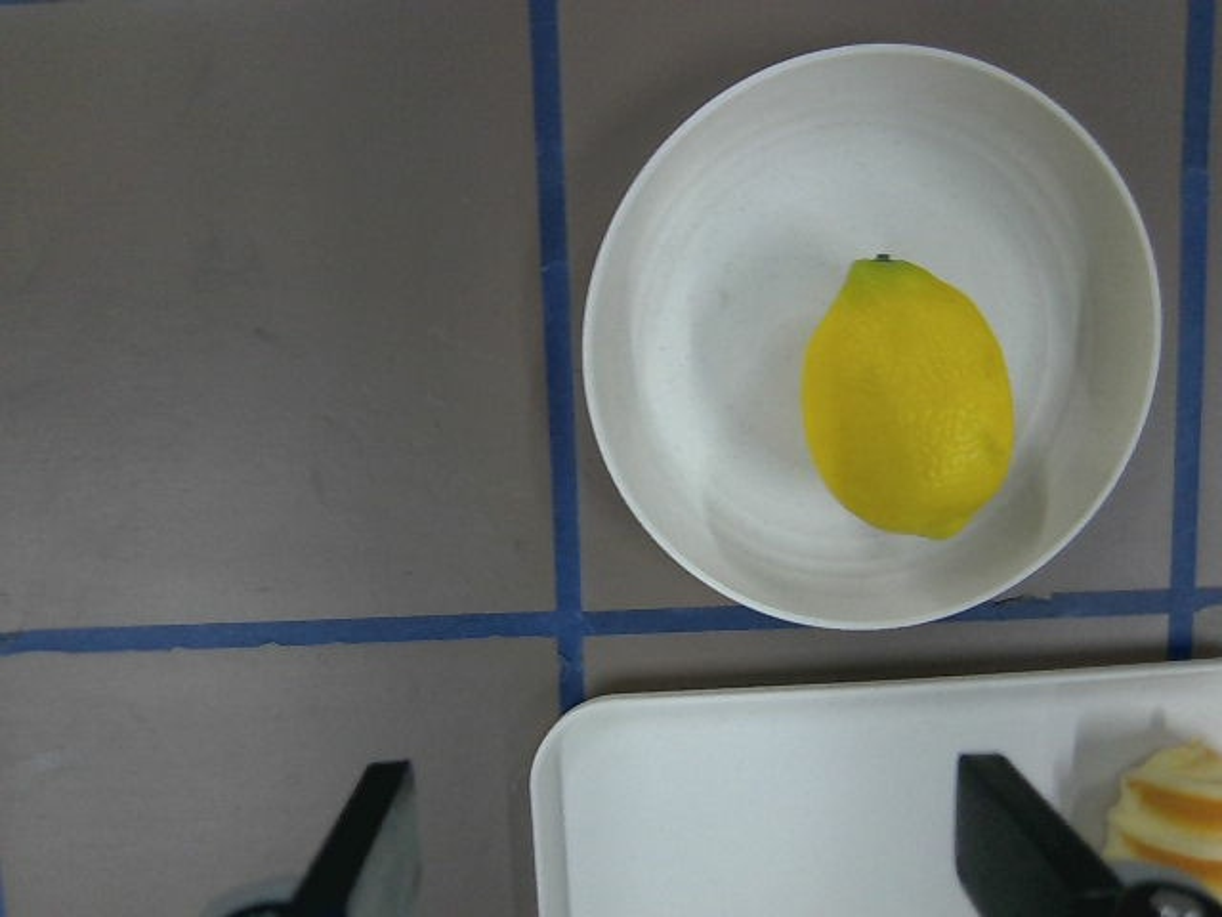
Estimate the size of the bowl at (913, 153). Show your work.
Actual span ≈ 20.0 cm
Opposite edges: (871, 44), (871, 627)
Span in pixels = 627 − 44 = 583 px
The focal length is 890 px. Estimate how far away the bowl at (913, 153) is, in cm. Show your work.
Distance from the camera = focal length × actual span ÷ span in pixels = 890 × 20.0 ÷ 583 = 30.5 cm
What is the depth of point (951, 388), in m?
0.26
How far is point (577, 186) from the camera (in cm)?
32.0
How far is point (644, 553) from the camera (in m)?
0.34
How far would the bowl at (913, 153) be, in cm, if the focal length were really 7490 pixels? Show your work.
Distance from the camera = focal length × actual span ÷ span in pixels = 7490 × 20.0 ÷ 583 = 256.9 cm
